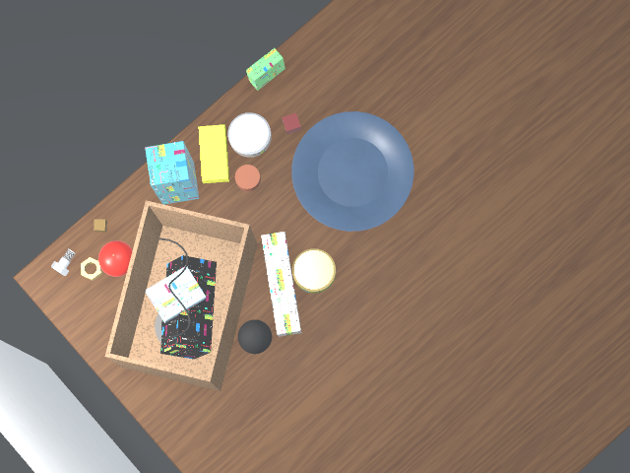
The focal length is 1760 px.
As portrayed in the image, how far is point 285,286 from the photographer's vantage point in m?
3.422

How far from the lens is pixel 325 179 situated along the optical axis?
3491 millimetres

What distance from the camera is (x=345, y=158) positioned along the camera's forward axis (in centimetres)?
349.7

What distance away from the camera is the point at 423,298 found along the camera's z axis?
3.448 m

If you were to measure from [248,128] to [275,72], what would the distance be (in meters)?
0.127

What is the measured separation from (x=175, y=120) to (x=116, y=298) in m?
1.112

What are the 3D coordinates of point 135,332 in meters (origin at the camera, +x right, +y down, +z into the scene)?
(-0.353, 0.189, 3.455)

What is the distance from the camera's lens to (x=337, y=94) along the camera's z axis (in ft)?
11.561

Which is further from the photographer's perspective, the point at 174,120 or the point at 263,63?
the point at 174,120

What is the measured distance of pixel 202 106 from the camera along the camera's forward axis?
4.504 metres

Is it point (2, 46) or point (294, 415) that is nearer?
point (294, 415)

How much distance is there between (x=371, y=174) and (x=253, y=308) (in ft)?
1.163

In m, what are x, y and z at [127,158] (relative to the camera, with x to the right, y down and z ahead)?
(-0.479, -0.200, 4.488)

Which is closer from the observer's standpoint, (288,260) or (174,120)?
(288,260)

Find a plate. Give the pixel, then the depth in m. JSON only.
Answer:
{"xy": [352, 171], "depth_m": 3.492}

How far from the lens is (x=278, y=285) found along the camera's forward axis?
3423 mm

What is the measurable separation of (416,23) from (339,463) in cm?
89.5

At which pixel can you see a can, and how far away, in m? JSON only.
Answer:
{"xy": [249, 134], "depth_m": 3.480}

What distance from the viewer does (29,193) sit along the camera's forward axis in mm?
4482
